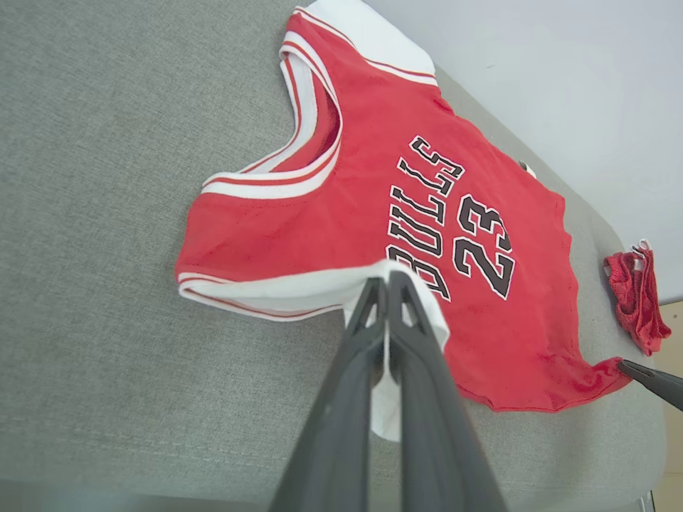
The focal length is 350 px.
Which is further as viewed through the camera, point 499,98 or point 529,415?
point 499,98

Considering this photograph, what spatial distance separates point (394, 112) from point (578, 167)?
0.600 meters

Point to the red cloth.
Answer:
[636,299]

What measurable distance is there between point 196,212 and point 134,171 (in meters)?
0.039

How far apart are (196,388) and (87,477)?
0.193ft

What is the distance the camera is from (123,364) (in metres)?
0.177

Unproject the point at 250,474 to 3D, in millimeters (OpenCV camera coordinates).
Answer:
(-51, 123, 192)

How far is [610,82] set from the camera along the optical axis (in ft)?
1.734

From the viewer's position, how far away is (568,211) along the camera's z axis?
494 mm

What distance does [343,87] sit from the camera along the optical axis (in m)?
0.288

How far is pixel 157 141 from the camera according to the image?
0.678ft

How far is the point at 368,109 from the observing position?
294mm

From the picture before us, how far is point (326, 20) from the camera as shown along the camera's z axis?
30.4 cm

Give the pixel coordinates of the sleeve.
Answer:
(434, 314)

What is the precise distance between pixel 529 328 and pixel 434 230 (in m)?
0.142

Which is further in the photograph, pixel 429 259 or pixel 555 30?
pixel 555 30

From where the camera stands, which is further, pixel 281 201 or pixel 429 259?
pixel 429 259

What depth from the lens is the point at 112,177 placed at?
192 mm

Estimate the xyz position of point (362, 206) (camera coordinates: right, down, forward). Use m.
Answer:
(0.016, -0.037, 0.258)
